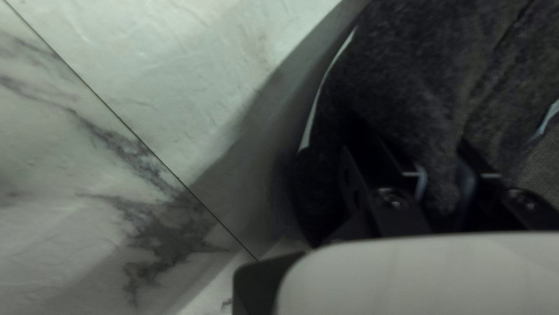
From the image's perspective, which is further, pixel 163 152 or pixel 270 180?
pixel 270 180

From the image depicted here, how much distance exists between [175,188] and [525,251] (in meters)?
0.120

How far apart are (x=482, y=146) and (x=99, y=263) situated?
158mm

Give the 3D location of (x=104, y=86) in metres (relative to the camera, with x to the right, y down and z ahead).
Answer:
(-0.050, -0.020, 0.123)

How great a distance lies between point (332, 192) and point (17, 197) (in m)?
0.108

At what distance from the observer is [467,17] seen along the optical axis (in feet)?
0.510

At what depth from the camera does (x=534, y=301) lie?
0.247ft

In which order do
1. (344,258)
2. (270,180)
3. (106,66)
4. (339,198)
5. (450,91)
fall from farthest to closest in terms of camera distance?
1. (270,180)
2. (339,198)
3. (450,91)
4. (106,66)
5. (344,258)

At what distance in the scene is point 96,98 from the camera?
123 millimetres

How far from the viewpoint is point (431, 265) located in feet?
0.263

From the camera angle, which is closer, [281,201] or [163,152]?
[163,152]

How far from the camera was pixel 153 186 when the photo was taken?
163 millimetres

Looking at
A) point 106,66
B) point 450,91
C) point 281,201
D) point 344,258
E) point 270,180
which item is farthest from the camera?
point 281,201

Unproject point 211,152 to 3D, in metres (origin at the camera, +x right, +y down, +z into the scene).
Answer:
(-0.027, -0.002, 0.175)

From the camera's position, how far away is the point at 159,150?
154 mm

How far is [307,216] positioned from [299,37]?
71 millimetres

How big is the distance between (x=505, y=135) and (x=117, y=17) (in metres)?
0.161

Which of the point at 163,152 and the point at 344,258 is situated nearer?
the point at 344,258

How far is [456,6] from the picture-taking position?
0.157 meters

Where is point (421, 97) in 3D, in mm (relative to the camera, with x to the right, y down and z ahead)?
(44, -19, 148)

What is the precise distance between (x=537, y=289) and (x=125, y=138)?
0.369 feet

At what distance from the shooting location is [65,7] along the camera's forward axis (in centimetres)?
10.2

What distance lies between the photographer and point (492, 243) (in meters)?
0.086
